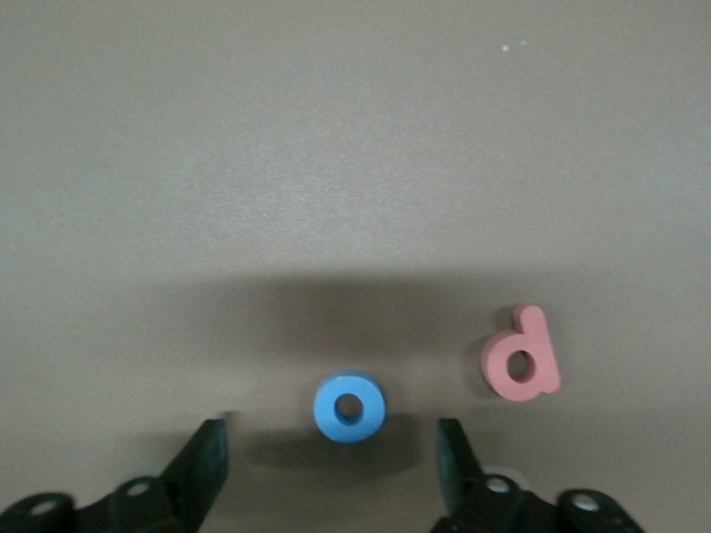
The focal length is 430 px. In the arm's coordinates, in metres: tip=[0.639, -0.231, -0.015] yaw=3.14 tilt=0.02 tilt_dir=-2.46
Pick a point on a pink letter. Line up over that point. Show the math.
Pink letter: at (529, 339)
Going straight down, the gripper lands at: (331, 434)
Offset right in the picture ≈ 0.073 m
Offset up in the picture ≈ 0.037 m
Picture right, in the arm's axes = (cos(yaw), sin(yaw)) = (cos(3.14), sin(3.14)) = (-1.000, 0.002)
Picture up, in the arm's axes = (-sin(yaw), cos(yaw)) = (-0.002, -1.000)
Move = offset right × picture right + offset up × picture up = 0.073 × (-1.000, 0.002) + 0.037 × (-0.002, -1.000) = (-0.073, -0.037) m
Goal = tip + move = (0.639, -0.231) + (-0.073, -0.037) = (0.566, -0.268) m
Distance to move = √((-0.073)² + (-0.037)²) = 0.082 m
Lined up before moving (within 0.02 m)? 0.082 ≥ 0.02, so no
